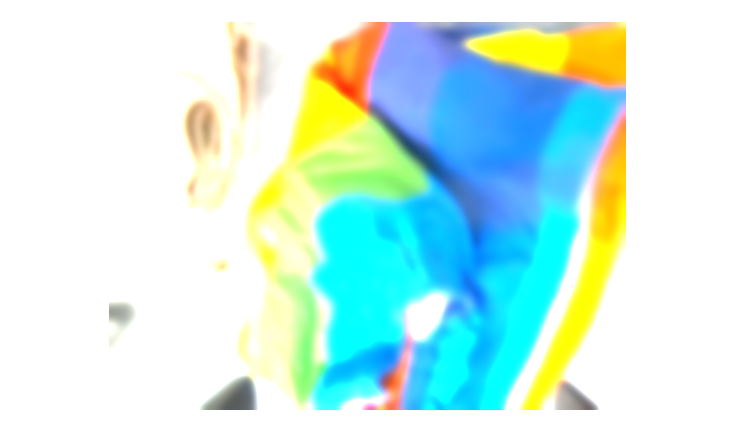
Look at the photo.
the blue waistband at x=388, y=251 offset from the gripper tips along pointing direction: 0.068 meters
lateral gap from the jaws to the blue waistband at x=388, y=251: 0.007 meters to the left
